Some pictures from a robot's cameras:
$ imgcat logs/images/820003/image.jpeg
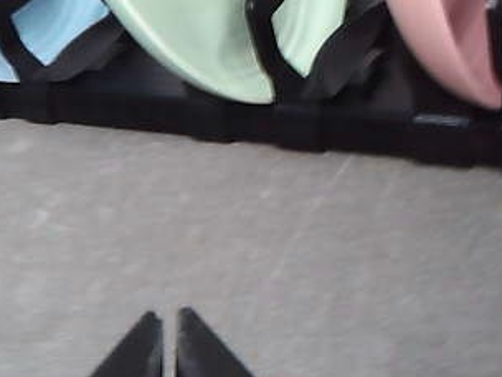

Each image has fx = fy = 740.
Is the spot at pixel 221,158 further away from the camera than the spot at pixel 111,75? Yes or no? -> No.
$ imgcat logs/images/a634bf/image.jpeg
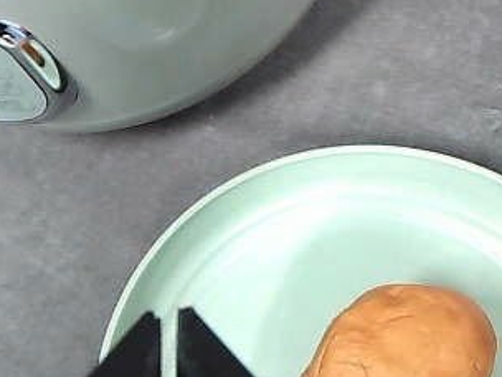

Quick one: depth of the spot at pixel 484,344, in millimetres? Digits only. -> 250
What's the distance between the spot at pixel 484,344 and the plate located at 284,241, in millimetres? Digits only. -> 95
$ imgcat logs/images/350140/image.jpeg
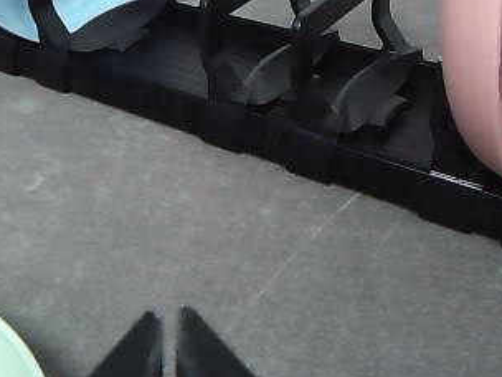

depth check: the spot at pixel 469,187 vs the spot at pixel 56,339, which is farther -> spot at pixel 469,187
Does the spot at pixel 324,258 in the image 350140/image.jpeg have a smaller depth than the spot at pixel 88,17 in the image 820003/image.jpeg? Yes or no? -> Yes.
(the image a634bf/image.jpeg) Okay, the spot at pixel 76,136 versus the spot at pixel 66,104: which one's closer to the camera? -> spot at pixel 66,104
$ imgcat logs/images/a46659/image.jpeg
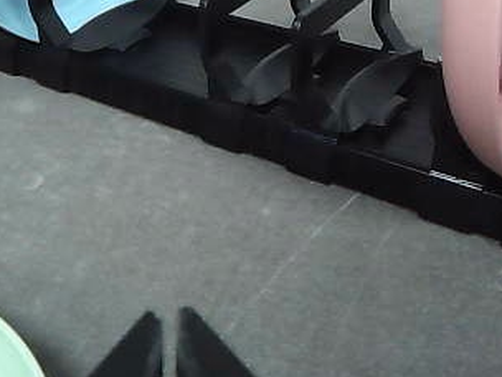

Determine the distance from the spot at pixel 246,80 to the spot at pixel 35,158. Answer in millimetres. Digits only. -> 120
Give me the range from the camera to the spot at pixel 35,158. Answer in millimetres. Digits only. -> 382
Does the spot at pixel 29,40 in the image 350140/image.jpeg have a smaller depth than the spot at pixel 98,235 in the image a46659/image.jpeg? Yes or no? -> No.
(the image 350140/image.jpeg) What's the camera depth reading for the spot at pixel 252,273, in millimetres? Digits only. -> 316
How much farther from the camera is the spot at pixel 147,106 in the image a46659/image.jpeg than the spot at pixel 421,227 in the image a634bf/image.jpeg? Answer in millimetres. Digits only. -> 101
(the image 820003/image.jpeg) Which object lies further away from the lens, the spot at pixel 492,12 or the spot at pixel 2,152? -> spot at pixel 2,152
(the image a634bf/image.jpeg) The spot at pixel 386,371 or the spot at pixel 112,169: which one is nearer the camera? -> spot at pixel 386,371
